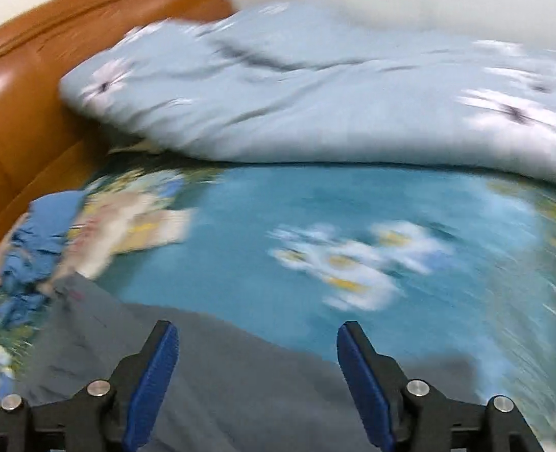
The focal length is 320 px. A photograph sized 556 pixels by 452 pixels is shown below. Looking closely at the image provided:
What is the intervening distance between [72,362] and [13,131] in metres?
0.701

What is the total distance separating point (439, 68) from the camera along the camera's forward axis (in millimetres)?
565

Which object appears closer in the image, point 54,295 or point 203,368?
point 203,368

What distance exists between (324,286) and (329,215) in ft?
0.402

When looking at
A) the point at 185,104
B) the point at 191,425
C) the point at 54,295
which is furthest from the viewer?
the point at 185,104

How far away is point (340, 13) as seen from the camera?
118.4 cm

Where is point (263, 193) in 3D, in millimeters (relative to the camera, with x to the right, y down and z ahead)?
(-24, -55, 522)

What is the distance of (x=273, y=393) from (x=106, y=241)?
1.440ft

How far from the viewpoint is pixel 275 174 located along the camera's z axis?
0.552 metres

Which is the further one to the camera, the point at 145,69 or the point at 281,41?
the point at 281,41

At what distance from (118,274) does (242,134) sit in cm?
35.0

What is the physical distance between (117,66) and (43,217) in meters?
0.430

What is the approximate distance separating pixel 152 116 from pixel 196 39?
30.7 centimetres

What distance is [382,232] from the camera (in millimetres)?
389

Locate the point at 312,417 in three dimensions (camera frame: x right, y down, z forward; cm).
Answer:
(3.1, 15.7, 22.4)

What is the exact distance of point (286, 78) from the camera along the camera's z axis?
70.7 centimetres

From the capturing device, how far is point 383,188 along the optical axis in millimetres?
449

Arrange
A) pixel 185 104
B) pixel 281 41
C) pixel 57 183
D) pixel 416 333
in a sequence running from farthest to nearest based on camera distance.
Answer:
pixel 281 41 → pixel 57 183 → pixel 185 104 → pixel 416 333

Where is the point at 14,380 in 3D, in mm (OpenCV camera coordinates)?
(-429, 247, 327)

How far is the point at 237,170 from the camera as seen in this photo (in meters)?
0.602

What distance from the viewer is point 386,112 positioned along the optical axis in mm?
493

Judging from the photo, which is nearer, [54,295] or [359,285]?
[359,285]

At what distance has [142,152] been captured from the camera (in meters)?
0.824
